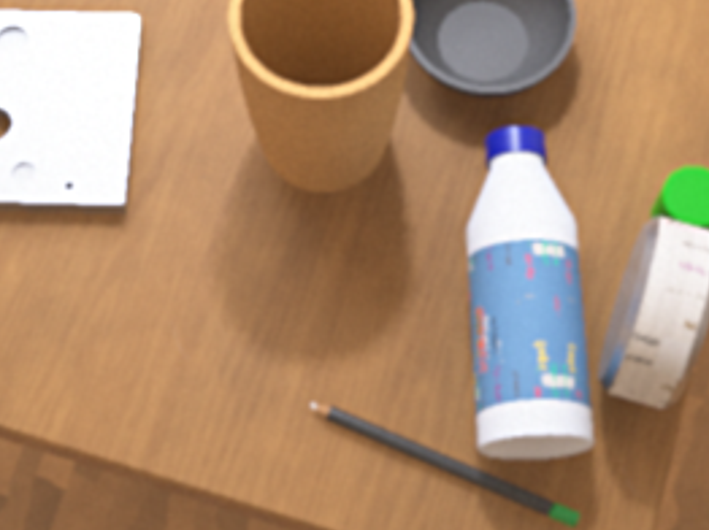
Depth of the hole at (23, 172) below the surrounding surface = 0.004m
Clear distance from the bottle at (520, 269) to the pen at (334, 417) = 0.008m
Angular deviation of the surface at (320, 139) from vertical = 2°
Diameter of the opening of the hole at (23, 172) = 0.013m
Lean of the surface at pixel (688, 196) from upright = 90°
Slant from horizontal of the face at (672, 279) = 1°
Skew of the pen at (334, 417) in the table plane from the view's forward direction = 67°
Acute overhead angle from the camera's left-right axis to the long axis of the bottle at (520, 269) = 89°
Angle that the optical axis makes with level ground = 70°
